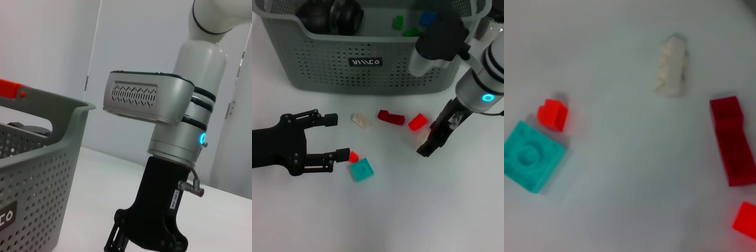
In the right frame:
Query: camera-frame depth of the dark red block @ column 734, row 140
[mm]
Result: Depth: 200 mm.
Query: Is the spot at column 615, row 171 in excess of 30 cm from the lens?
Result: Nope
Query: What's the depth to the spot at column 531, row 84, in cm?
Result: I'd estimate 23.6 cm.
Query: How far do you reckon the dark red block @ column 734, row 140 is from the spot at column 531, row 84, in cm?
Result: Straight line: 13.1 cm.
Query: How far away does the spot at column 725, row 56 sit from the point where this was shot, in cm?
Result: About 22.2 cm.
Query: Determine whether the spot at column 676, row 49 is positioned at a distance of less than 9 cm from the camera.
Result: Nope
